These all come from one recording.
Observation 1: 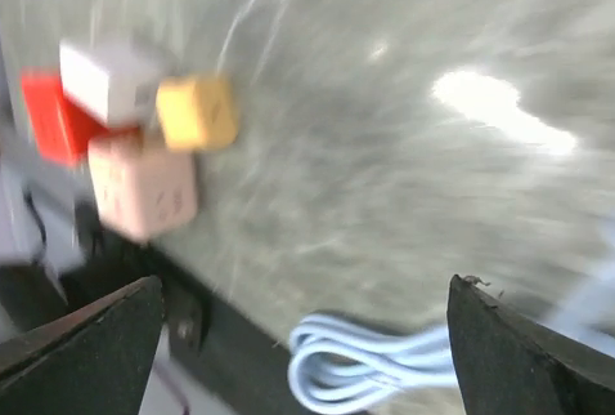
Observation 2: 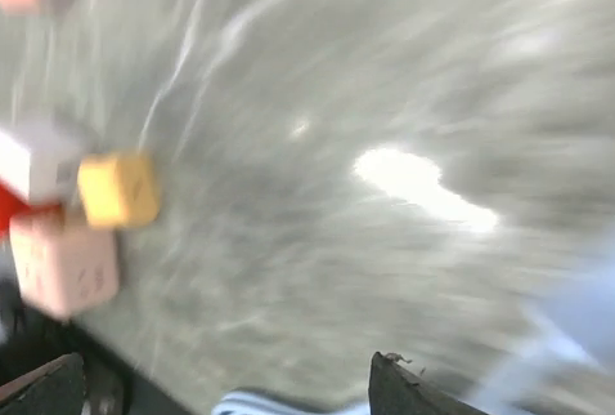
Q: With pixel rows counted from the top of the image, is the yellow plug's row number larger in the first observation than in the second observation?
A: no
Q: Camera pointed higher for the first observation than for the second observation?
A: no
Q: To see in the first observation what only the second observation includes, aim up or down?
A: up
